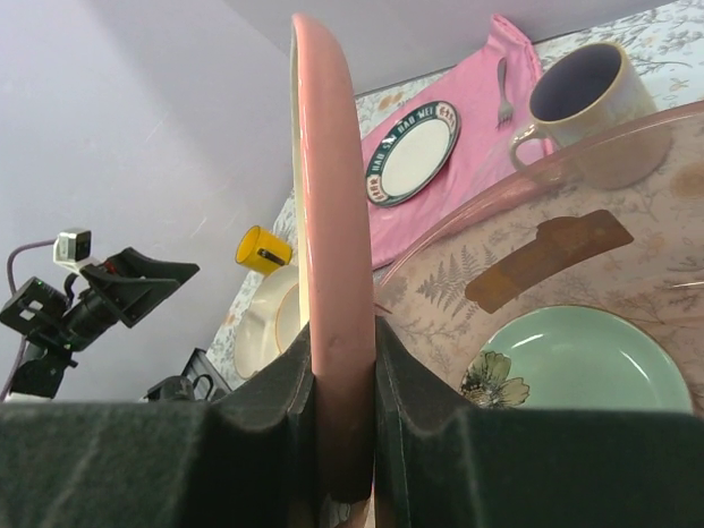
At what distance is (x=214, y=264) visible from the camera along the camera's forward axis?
107.5 centimetres

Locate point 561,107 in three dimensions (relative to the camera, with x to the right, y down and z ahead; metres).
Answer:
(0.200, -0.149, 0.421)

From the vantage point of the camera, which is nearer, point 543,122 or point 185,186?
point 543,122

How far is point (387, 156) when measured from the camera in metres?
0.798

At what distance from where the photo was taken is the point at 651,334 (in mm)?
363

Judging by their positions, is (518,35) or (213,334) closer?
(518,35)

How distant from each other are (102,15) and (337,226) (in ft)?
3.438

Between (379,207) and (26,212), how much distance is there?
702 millimetres

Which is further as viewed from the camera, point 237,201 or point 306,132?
point 237,201

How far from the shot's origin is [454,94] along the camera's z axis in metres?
0.731

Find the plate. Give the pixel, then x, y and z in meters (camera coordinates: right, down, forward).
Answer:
(330, 195), at (-0.005, -0.015, 0.096)

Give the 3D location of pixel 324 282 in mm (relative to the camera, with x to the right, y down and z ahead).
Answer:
(-6, 4, 94)

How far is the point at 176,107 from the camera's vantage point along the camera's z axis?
0.977m

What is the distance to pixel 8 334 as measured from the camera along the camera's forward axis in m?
0.891

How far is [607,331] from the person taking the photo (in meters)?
0.374

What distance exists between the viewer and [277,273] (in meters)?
0.846

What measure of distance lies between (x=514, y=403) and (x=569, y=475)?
419 mm
